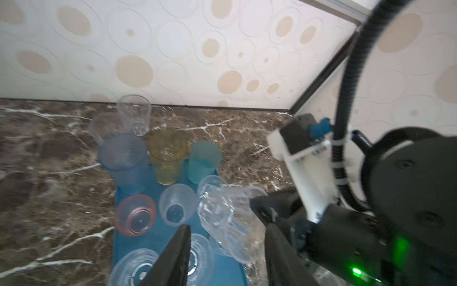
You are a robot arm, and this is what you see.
Query: How far is the teal-blue tray seen at (x=229, y=275) from where the fingertips are?
Result: 37.7 centimeters
Query: whats the distance gripper tips -> the frosted blue tumbler seen at (x=205, y=157)
Result: 35.0 centimeters
